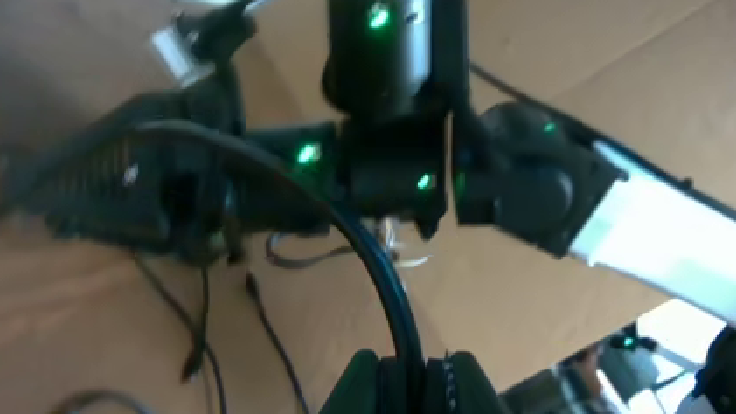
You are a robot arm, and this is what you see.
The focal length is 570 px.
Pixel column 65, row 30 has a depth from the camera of 56.9 centimetres.
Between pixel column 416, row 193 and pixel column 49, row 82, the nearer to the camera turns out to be pixel column 416, row 193.
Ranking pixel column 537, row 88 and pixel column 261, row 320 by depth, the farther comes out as pixel column 537, row 88.
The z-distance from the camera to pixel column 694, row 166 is 87.9 centimetres.
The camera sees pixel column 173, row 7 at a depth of 80.9 centimetres.
